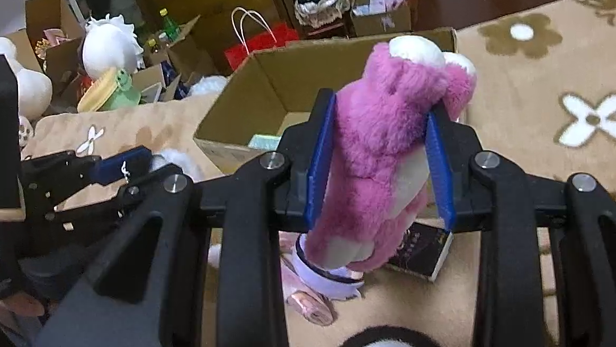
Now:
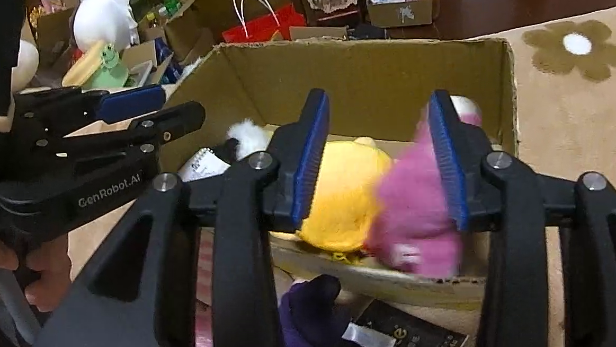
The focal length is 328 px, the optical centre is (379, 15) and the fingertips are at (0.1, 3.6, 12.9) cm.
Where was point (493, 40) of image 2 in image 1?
[444, 30]
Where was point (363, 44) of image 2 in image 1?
[362, 38]
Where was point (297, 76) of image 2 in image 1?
[310, 76]
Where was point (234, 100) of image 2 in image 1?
[261, 101]
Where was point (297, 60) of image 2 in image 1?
[310, 61]
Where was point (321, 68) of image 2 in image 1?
[329, 67]
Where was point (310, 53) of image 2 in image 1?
[322, 52]
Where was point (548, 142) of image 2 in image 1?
[496, 103]
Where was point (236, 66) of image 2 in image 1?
[265, 68]
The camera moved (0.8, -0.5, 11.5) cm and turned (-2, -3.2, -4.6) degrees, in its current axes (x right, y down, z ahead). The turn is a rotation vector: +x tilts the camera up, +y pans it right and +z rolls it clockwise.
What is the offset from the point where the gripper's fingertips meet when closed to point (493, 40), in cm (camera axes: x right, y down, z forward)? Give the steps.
Same point in image 1: (444, 30)
Lens distortion: too large to triangulate
Depth by eye ≈ 19.0 cm
Right of the camera ≈ 6.9 cm
Down from the camera ≈ 1.5 cm
Offset = (right, down, depth) - fingertips = (6.9, 1.5, 19.0) - (0.1, 3.6, 12.9) = (6.8, -2.1, 6.1) cm
Would the fingertips close on that exact spot? no
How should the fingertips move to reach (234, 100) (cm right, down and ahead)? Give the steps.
Same point in image 1: (261, 101)
Lens distortion: too large to triangulate
Depth by eye ≈ 28.1 cm
Right of the camera ≈ -13.7 cm
Down from the camera ≈ 8.0 cm
Offset = (right, down, depth) - fingertips = (-13.7, 8.0, 28.1) - (0.1, 3.6, 12.9) = (-13.8, 4.4, 15.2) cm
Would the fingertips close on that exact spot? no
